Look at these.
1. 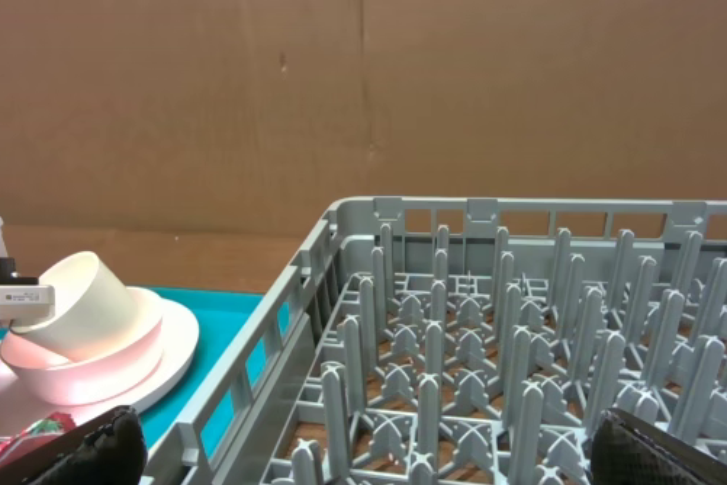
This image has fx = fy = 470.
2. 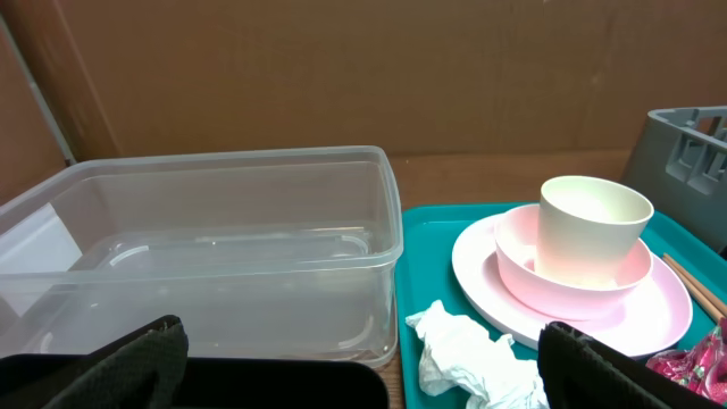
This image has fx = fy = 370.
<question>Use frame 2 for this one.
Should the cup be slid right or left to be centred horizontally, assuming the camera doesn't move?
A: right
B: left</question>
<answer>B: left</answer>
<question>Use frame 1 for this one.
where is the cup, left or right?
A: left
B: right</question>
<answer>A: left</answer>
